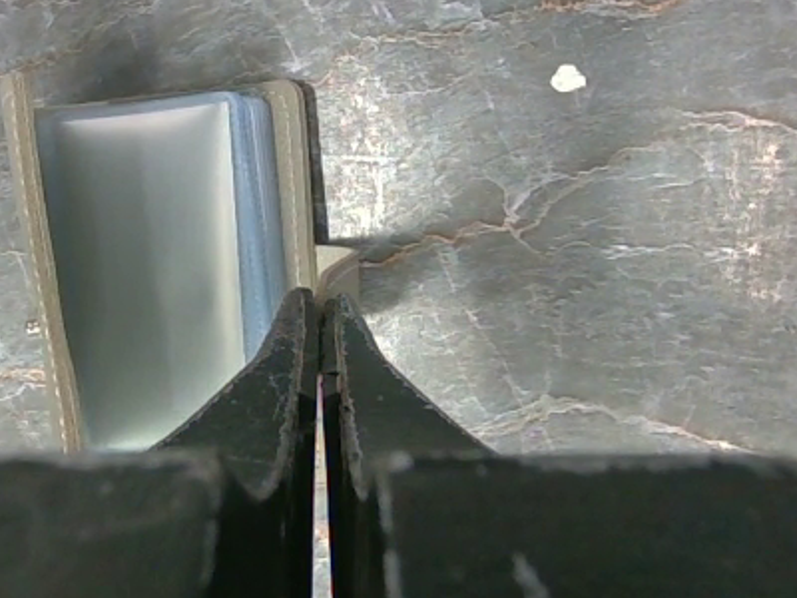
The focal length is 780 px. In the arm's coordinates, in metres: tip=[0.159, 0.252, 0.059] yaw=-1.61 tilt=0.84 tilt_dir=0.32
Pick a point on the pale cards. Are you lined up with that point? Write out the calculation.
Pale cards: at (146, 242)
Spot straight below the gripper: (394, 270)
Offset right in the picture ≈ -0.062 m
Offset up in the picture ≈ 0.007 m
Picture right, in the arm's axes = (cos(yaw), sin(yaw)) = (cos(-1.61), sin(-1.61)) = (-0.039, -0.999)
Picture up, in the arm's axes = (-sin(yaw), cos(yaw)) = (0.999, -0.039)
Move = offset right * picture right + offset up * picture up = -0.062 * (-0.039, -0.999) + 0.007 * (0.999, -0.039) = (0.009, 0.062) m
New position = tip + move = (0.159, 0.252) + (0.009, 0.062) = (0.168, 0.314) m
Length of the move = sqrt(0.009^2 + 0.062^2) = 0.063 m
Lined up (within 0.02 m)? 0.063 >= 0.02, so no
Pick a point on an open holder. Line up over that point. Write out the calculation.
Open holder: at (58, 341)
Spot straight below the gripper: (394, 270)
Offset right in the picture ≈ -0.093 m
Offset up in the picture ≈ -0.023 m
Picture right, in the arm's axes = (cos(yaw), sin(yaw)) = (cos(-1.61), sin(-1.61)) = (-0.039, -0.999)
Picture up, in the arm's axes = (-sin(yaw), cos(yaw)) = (0.999, -0.039)
Move = offset right * picture right + offset up * picture up = -0.093 * (-0.039, -0.999) + (-0.023) * (0.999, -0.039) = (-0.019, 0.094) m
New position = tip + move = (0.159, 0.252) + (-0.019, 0.094) = (0.140, 0.346) m
Length of the move = sqrt((-0.019)^2 + 0.094^2) = 0.096 m
Lined up before the move (within 0.02 m)? 0.096 >= 0.02, so no
